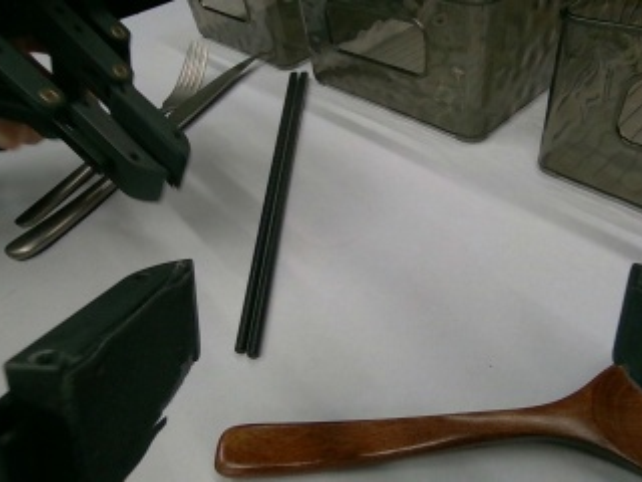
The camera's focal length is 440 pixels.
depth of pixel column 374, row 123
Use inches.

10.8 in

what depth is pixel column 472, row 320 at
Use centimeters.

16.5 cm

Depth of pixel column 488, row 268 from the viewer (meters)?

0.180 m

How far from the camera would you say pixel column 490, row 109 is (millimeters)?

231 mm

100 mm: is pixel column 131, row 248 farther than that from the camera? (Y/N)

Y

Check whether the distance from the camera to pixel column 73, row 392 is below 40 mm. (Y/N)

N

